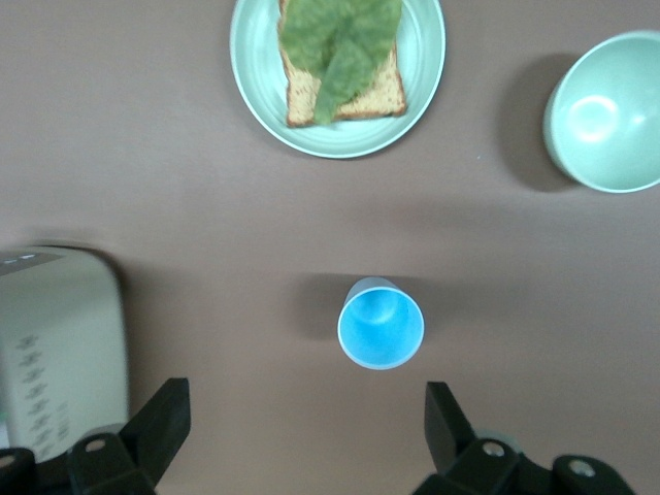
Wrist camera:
Find the depth of the spot at x=560, y=88.
[1] 34cm
[2] 144cm
[3] 17cm
[4] 70cm
[1]
I want to know how far the spot at x=397, y=199 is from the camera.
[1] 42cm
[2] 28cm
[1]
Give me the depth of the spot at x=406, y=166.
[1] 5cm
[2] 11cm
[3] 21cm
[4] 41cm
[4]
What's the 3D distance the spot at x=513, y=309 to the spot at x=184, y=351?
[1] 281cm
[2] 73cm
[3] 37cm
[4] 143cm
[3]
